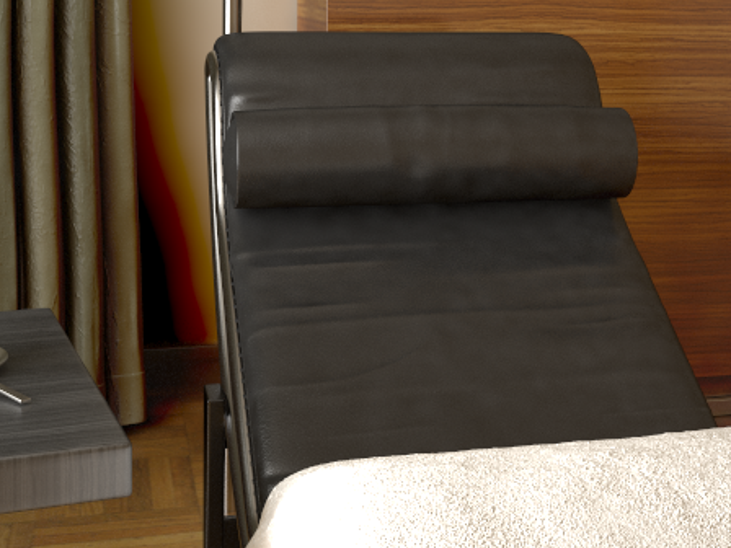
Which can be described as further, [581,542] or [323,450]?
[323,450]

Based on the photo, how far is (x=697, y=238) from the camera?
286cm

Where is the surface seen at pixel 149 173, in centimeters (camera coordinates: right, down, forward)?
(-45, -21, 308)

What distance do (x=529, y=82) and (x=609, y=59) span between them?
26.9 inches

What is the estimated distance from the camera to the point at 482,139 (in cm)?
195

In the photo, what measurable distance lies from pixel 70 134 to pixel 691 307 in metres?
1.25

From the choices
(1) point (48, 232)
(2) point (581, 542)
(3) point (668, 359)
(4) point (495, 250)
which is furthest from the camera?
(1) point (48, 232)

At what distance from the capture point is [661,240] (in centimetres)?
284

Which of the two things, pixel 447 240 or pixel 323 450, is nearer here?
pixel 323 450

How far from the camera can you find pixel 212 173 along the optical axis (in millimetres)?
2163

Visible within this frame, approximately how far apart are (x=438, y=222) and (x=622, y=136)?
28cm

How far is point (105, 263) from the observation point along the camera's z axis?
2.84 metres

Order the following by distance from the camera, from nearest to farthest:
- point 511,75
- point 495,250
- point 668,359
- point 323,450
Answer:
1. point 323,450
2. point 668,359
3. point 495,250
4. point 511,75

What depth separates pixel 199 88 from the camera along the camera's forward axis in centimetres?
306

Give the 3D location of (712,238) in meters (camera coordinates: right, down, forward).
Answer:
(0.69, -0.07, 2.86)

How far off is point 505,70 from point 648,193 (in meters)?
0.80

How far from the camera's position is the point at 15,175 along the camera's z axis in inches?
105

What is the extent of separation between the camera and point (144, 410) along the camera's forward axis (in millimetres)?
2904

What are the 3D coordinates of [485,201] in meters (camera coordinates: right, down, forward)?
(0.17, -0.10, 2.00)

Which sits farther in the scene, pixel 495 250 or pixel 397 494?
pixel 495 250

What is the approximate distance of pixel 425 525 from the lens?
104cm

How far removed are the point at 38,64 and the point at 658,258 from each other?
123 cm

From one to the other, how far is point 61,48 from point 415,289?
42.9 inches
